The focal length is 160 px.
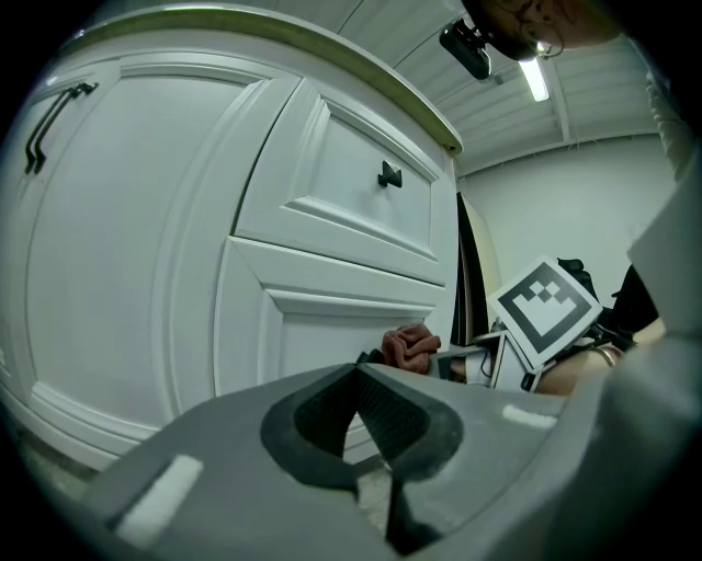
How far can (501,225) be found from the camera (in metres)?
1.780

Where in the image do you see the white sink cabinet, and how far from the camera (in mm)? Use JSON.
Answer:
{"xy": [197, 252], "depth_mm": 92}

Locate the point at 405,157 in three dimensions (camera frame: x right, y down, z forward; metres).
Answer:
(0.083, -0.191, 0.211)

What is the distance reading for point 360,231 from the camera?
0.168 meters

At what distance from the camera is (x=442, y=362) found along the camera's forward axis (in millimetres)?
126

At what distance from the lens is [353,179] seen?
6.66 inches

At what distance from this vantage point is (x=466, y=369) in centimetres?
11.0

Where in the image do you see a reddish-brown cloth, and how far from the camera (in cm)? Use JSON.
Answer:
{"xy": [409, 345], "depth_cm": 15.3}

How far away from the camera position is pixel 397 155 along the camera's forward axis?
0.205 m

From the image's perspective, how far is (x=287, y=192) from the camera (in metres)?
0.128

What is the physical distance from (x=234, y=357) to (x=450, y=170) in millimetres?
475

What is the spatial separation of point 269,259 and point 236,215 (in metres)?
0.044

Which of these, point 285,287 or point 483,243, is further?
point 483,243

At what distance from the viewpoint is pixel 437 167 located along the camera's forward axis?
0.258m

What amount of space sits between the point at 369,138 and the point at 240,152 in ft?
0.538

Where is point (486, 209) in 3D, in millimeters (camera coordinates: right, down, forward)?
(2011, -1069, 1943)

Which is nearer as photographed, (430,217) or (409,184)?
(409,184)

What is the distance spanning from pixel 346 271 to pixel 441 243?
196 mm

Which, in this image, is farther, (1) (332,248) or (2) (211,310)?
(1) (332,248)
